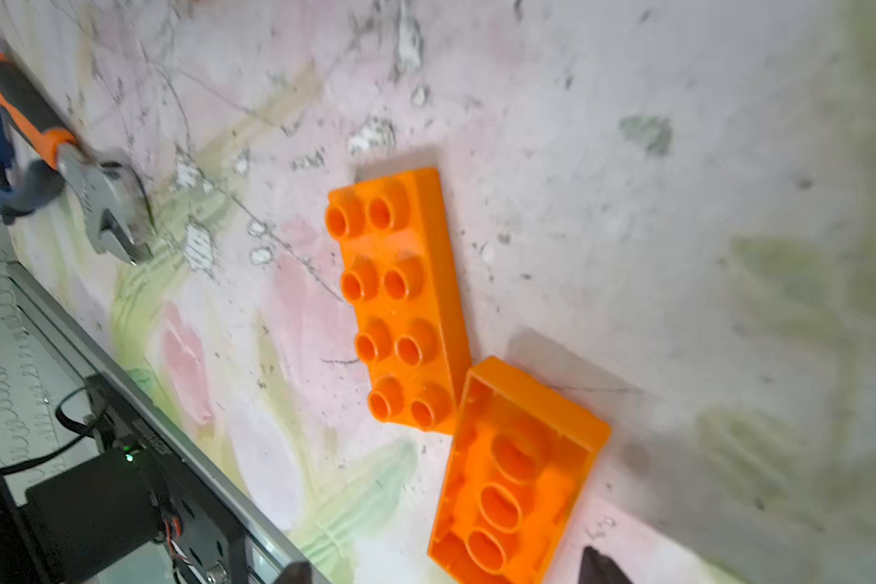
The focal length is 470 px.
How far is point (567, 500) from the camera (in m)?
0.103
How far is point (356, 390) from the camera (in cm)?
16.1
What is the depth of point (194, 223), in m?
0.197
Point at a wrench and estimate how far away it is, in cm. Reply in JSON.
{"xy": [62, 155], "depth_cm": 24.5}
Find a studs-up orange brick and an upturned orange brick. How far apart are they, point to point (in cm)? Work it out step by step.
Studs-up orange brick: pixel (399, 303), depth: about 12.0 cm
Upturned orange brick: pixel (518, 492), depth: about 11.1 cm
Difference in the image plane: about 5.1 cm
Depth difference = 12.0 - 11.1 = 0.9 cm
Distance = sqrt(difference in the image plane^2 + depth difference^2) = sqrt(5.1^2 + 0.9^2) = 5.2 cm
